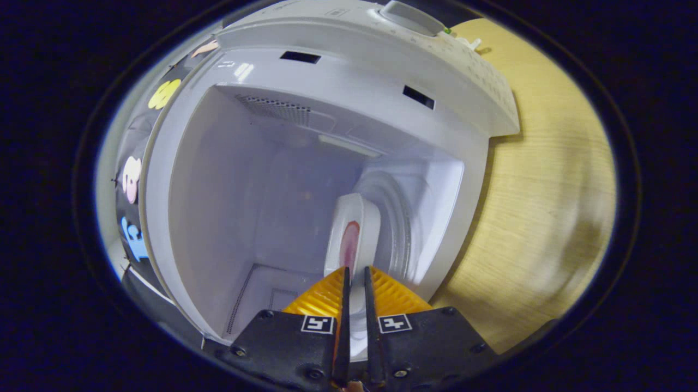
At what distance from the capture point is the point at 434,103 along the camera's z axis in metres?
0.084

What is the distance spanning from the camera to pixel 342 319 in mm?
67

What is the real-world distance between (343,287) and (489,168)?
16.3 cm

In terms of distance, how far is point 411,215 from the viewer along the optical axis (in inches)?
5.76

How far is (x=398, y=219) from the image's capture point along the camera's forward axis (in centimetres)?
16.2

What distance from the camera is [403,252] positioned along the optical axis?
142 millimetres

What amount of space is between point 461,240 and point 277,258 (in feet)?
1.146

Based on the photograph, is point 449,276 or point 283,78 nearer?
point 283,78

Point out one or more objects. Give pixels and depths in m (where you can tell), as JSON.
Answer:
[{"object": "white plate", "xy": [357, 218]}, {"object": "turntable", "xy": [401, 229], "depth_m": 0.154}]

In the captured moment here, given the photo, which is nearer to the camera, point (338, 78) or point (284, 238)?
point (338, 78)

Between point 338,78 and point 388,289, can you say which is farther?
point 388,289

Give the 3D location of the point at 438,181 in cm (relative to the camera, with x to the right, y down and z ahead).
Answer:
(6.8, -1.5, 12.1)

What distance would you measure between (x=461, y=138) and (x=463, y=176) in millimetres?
29

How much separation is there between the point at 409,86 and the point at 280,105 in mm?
81

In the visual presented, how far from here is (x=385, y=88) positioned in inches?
3.02

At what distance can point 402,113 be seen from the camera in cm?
8.3

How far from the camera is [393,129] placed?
89 mm

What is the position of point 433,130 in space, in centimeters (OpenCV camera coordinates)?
(5.0, -4.6, 8.9)
